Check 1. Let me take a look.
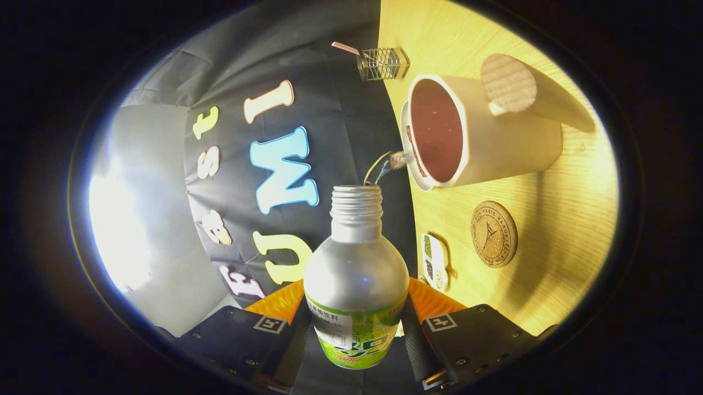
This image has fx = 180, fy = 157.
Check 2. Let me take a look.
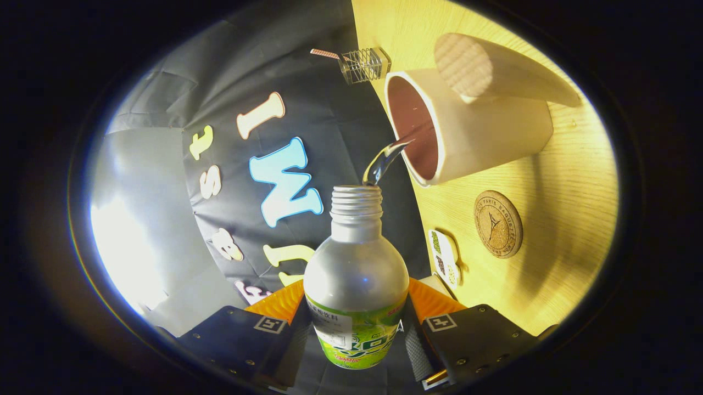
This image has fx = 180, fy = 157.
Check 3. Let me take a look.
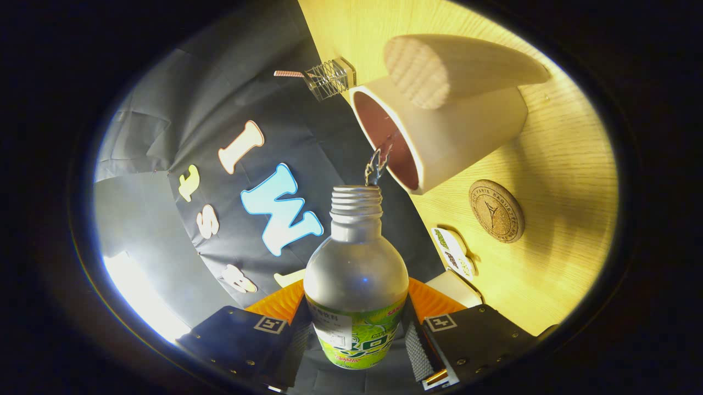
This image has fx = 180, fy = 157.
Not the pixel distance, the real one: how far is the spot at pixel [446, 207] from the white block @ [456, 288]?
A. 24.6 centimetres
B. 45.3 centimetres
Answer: A
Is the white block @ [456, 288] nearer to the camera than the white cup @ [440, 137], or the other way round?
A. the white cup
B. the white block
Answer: A
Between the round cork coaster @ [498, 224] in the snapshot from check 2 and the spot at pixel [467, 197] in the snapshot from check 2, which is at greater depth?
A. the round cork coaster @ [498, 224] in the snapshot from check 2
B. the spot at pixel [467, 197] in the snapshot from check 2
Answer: B
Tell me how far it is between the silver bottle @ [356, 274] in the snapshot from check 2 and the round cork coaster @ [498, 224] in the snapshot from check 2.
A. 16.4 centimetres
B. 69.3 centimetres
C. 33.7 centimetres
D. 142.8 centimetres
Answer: A
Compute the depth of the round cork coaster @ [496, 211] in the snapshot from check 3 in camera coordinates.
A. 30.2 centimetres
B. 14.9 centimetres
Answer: B
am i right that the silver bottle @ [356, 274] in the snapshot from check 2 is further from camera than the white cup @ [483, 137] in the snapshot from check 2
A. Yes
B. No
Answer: A
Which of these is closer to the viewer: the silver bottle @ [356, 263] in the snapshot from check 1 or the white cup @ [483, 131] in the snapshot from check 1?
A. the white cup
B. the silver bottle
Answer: A
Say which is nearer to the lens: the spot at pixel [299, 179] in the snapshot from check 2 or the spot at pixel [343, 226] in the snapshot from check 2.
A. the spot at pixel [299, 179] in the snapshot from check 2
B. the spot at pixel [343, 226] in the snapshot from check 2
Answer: B
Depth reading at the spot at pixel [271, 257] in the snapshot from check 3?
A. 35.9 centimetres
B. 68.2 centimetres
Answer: B
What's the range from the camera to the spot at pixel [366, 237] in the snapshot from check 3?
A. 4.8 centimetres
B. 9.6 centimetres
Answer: B
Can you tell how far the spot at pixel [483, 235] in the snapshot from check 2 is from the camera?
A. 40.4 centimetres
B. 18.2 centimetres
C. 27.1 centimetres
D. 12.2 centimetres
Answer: B
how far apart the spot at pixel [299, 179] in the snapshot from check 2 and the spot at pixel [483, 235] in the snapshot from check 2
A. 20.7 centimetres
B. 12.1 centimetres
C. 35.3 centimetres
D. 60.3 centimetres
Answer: D
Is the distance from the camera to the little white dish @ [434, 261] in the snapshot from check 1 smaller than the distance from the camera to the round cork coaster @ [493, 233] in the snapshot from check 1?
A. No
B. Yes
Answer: A
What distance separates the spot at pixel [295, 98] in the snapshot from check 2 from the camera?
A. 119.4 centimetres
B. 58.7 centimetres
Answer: B
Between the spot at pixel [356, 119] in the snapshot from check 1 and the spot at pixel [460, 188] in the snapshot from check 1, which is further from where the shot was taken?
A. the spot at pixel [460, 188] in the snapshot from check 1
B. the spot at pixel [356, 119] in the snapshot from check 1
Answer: B
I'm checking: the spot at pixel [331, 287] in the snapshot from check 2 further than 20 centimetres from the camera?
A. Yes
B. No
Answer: B
